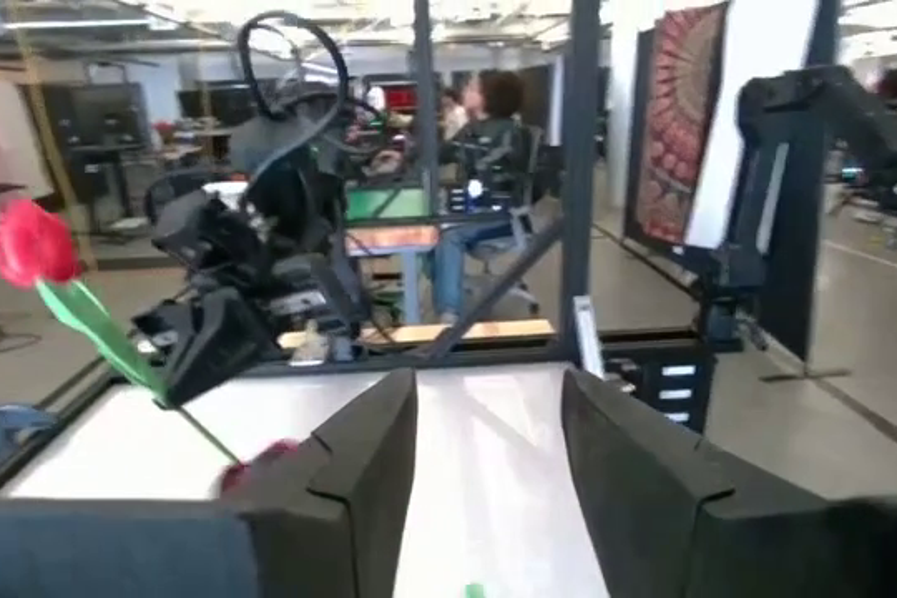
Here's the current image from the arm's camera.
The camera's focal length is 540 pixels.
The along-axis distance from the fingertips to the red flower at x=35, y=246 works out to 0.166 m.
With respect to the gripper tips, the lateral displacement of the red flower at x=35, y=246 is 0.219 m left.
